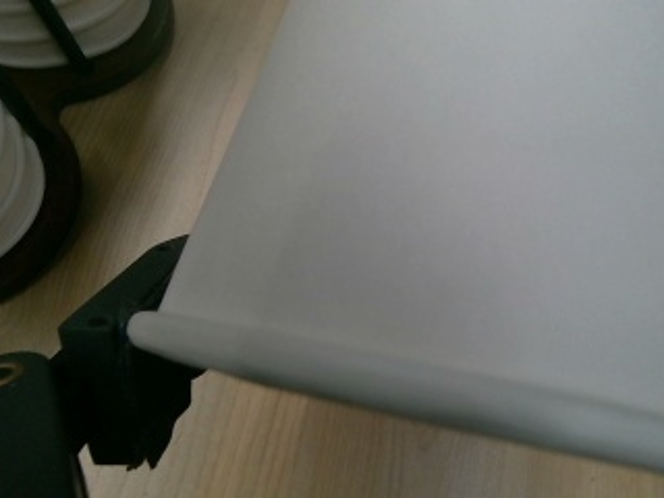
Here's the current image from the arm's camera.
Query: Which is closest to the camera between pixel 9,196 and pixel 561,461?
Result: Pixel 9,196.
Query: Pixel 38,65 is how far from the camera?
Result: About 19.5 cm.
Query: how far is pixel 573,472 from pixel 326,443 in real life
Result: About 10.9 cm.
